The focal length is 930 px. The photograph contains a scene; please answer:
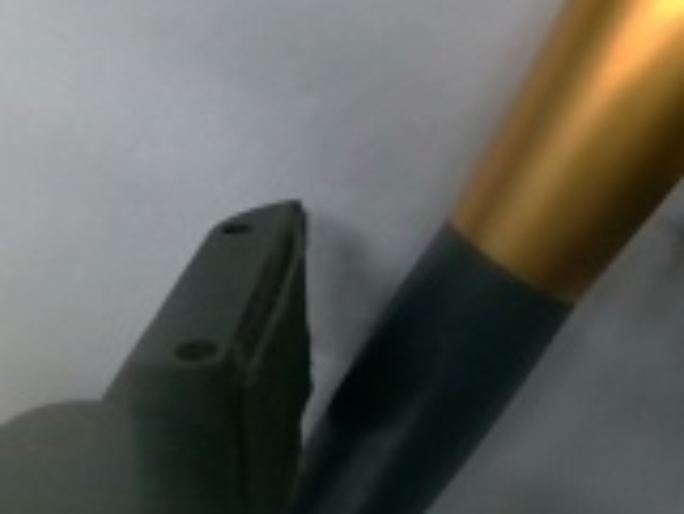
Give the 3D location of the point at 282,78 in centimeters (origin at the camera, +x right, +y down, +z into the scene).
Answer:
(-0.7, -2.1, 10.7)

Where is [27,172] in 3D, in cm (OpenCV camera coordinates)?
(-3.8, -1.1, 11.6)

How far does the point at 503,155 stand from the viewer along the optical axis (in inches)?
3.61

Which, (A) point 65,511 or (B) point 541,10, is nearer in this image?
(A) point 65,511

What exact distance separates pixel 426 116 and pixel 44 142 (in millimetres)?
47

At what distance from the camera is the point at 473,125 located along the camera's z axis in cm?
10.5

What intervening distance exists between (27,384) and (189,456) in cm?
6.1

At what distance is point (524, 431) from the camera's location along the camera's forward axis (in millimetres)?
112

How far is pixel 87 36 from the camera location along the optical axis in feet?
0.363

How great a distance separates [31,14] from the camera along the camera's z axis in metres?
0.111

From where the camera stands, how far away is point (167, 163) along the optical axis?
112 mm

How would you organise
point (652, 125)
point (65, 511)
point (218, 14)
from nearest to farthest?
point (65, 511) → point (652, 125) → point (218, 14)

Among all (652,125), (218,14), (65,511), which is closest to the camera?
(65,511)

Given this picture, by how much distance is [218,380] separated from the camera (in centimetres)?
6.7

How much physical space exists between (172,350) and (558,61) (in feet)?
0.154

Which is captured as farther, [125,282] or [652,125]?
[125,282]

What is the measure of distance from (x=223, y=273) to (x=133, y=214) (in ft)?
0.128

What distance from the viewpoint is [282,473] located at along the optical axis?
3.21 inches

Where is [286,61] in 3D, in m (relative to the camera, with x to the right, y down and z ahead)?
(-0.006, -0.023, 0.107)

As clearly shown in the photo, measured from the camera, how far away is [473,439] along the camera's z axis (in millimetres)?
102

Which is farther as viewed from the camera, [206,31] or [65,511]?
[206,31]

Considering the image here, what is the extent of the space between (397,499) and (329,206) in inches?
1.35

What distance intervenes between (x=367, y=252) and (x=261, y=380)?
0.040 metres
